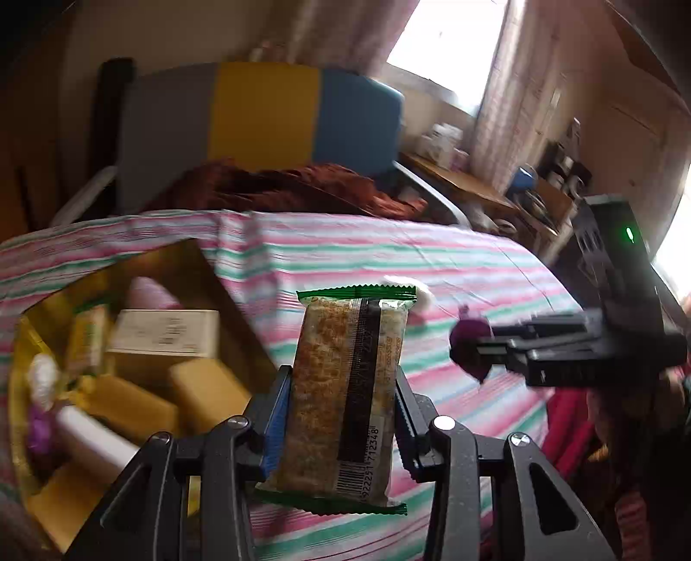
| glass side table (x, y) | No glass side table in view |
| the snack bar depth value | 9.7 centimeters |
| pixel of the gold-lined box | (208, 276) |
